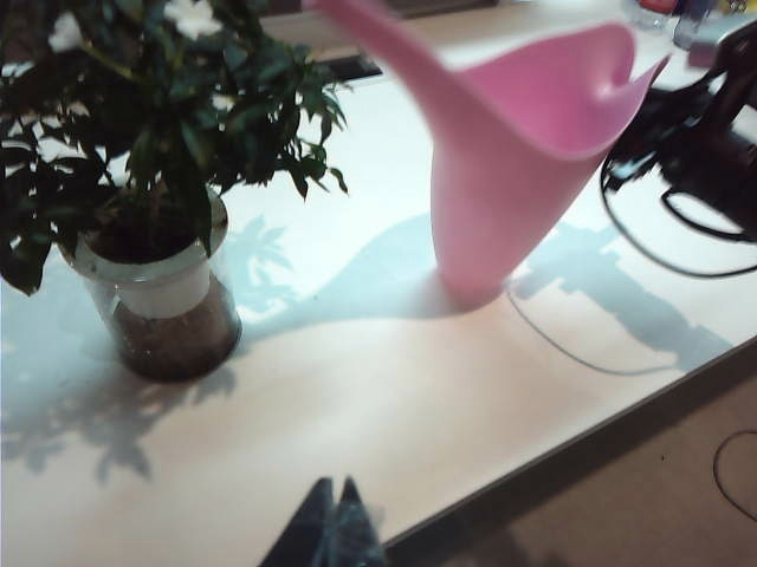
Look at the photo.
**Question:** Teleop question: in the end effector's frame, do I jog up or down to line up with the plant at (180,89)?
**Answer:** up

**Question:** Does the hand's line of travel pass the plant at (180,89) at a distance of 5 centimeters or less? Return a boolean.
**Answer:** false

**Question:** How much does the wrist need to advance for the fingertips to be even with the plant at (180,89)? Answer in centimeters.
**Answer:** 15.4

